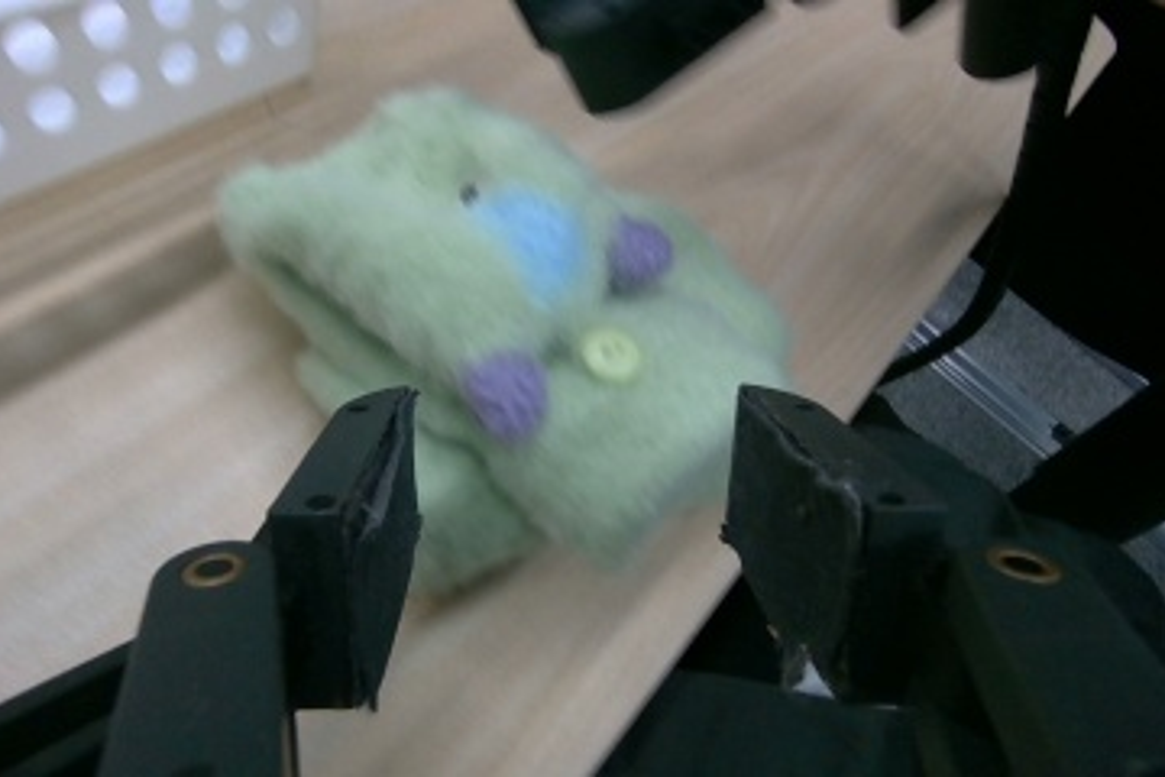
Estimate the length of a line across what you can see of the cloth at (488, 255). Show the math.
Physical size ~ 10.1 cm
Edges: (399, 95), (645, 535)
Size in the image = sqrt((645 - 399)**2 + (535 - 95)**2) = 504 px
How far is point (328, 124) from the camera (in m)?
0.195
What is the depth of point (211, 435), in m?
0.144
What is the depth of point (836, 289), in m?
0.225
